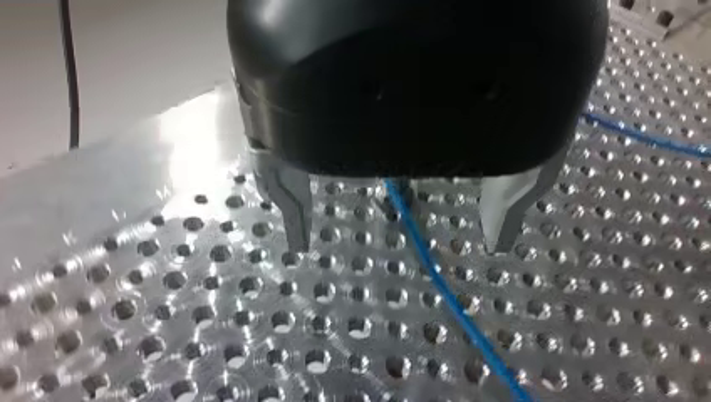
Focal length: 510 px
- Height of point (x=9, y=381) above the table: 0.000 meters.
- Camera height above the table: 0.169 meters.
